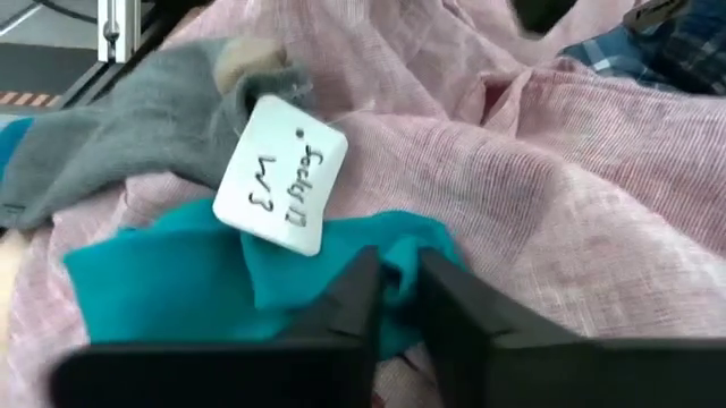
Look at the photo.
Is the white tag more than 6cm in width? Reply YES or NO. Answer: NO
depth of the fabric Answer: 10cm or so.
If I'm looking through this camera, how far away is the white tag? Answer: Estimated at 11cm.
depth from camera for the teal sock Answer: Depth: 10cm.
